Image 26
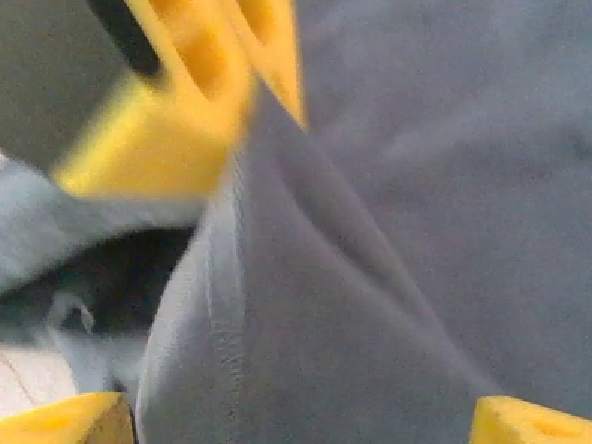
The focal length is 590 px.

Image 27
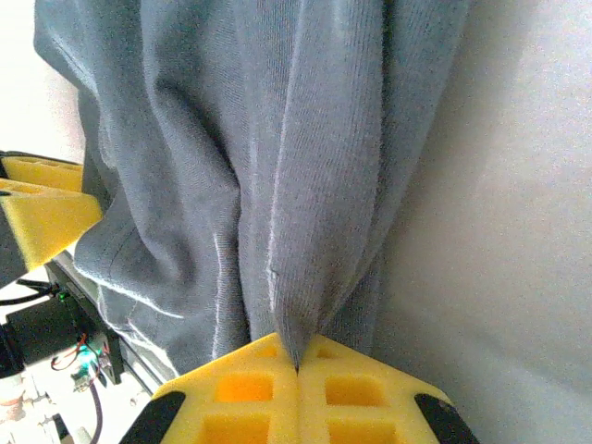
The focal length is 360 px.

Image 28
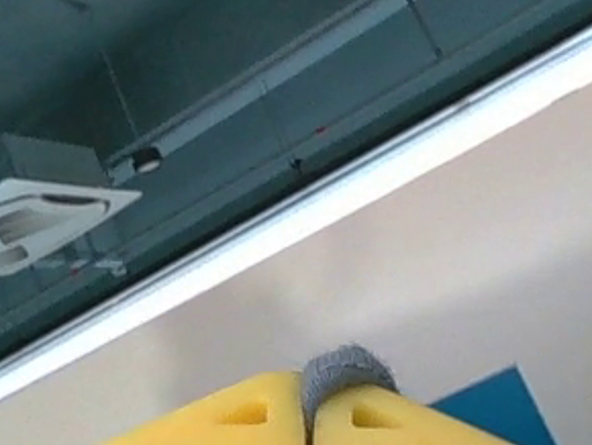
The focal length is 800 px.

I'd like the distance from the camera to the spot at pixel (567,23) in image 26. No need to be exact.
320 mm

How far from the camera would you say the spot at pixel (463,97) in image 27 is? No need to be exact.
81 mm

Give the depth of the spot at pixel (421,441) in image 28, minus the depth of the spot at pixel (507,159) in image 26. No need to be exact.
-195 mm

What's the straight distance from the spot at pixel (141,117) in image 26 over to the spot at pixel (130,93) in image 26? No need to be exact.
4 mm

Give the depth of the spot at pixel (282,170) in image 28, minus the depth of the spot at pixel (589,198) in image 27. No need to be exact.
3669 mm

